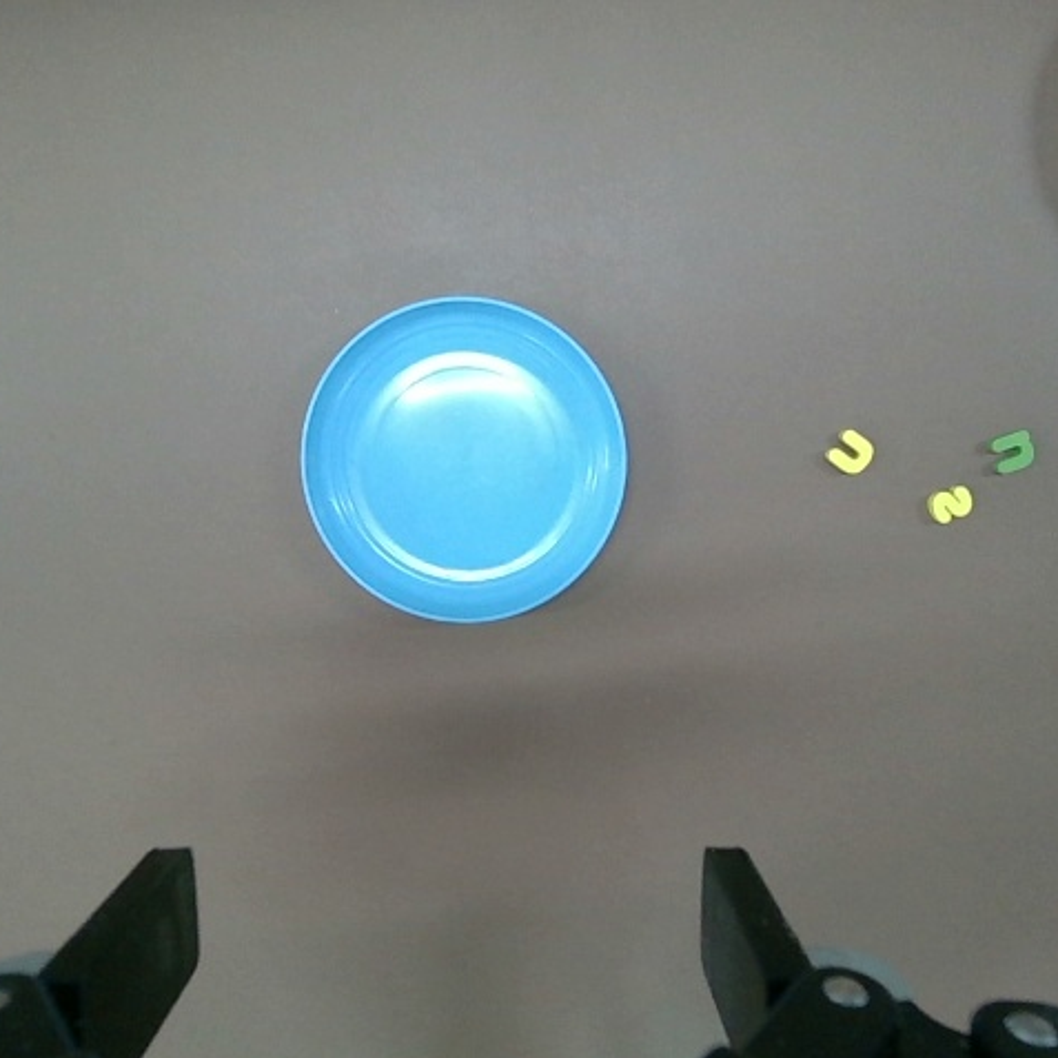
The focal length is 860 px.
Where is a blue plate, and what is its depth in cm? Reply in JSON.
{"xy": [462, 433], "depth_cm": 53.6}
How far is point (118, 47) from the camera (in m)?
0.508
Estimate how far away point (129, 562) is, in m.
0.556
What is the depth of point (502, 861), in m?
0.584
